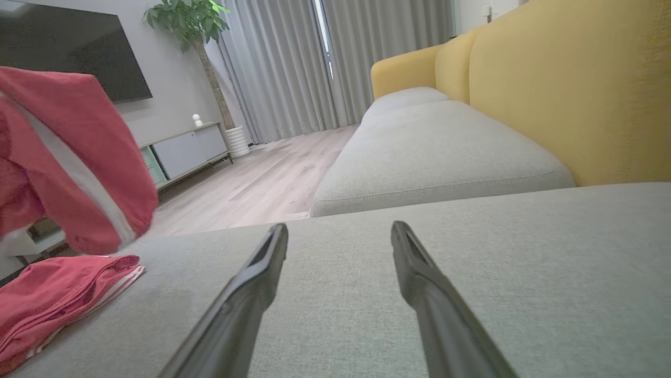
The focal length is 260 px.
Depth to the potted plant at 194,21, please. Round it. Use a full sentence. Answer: The potted plant at 194,21 lies at roughly 9 ft from the camera.
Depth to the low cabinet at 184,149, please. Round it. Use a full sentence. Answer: The low cabinet at 184,149 lies at roughly 8 ft from the camera.
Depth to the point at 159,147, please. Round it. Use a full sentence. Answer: The point at 159,147 lies at roughly 7 ft from the camera.
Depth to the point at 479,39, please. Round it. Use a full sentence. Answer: The point at 479,39 lies at roughly 4 ft from the camera.
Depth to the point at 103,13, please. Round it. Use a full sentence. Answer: The point at 103,13 lies at roughly 7 ft from the camera.
